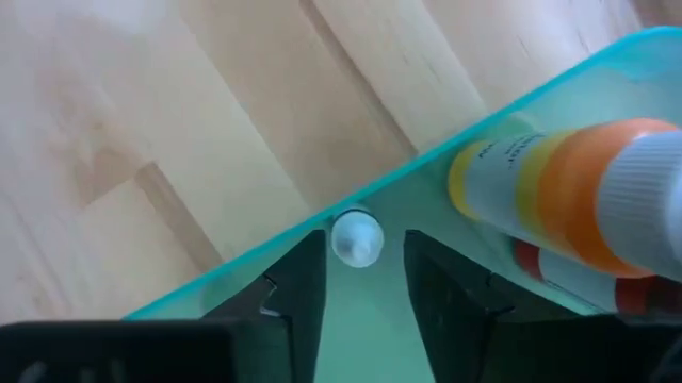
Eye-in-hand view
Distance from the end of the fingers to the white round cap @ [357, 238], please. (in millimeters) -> about 7 millimeters
